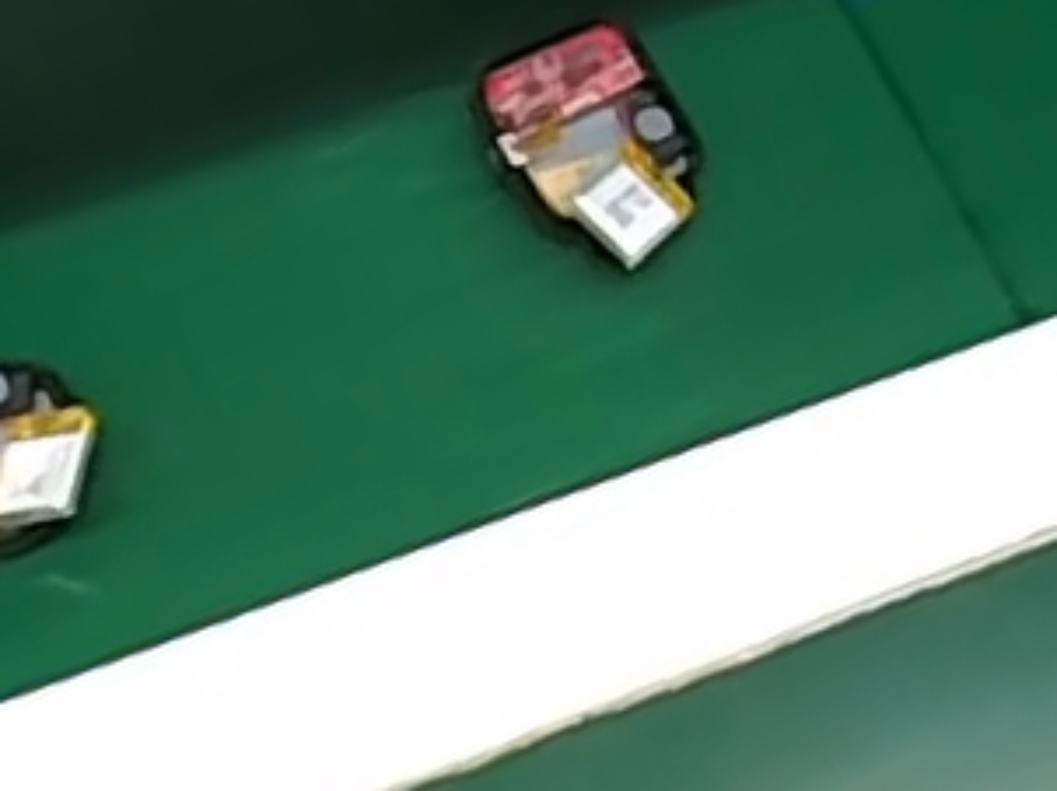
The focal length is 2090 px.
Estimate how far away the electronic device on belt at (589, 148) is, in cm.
41.8
